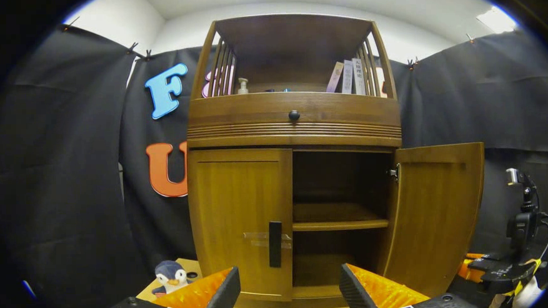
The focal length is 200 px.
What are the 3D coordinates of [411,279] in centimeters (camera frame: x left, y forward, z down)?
(-29.0, 26.5, 29.3)

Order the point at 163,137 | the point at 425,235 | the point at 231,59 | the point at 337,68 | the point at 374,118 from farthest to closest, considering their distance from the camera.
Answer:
the point at 163,137, the point at 231,59, the point at 337,68, the point at 374,118, the point at 425,235

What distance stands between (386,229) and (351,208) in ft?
0.488

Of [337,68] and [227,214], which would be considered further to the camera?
[337,68]

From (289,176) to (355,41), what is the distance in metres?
0.658

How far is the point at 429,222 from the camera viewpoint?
0.271 meters

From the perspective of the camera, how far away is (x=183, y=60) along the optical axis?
0.900 metres

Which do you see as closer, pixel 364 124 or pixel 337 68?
pixel 364 124

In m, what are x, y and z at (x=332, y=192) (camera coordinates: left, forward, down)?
(-0.227, 0.742, 0.170)

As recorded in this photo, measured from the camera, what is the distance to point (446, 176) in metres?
0.246

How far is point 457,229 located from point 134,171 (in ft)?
3.840

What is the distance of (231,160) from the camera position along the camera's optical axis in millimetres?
456

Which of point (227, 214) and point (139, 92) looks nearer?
point (227, 214)

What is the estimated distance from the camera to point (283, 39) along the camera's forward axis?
668mm

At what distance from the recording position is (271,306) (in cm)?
47.7

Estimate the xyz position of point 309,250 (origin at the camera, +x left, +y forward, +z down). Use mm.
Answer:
(-142, 724, 448)

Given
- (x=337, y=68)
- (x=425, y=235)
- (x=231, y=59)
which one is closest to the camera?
(x=425, y=235)

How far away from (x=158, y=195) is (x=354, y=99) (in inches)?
36.71

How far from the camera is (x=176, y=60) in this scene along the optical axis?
896 mm

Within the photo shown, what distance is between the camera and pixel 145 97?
0.860 m

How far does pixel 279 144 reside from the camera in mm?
447

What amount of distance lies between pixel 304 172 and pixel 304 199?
123mm

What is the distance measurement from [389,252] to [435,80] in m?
1.152
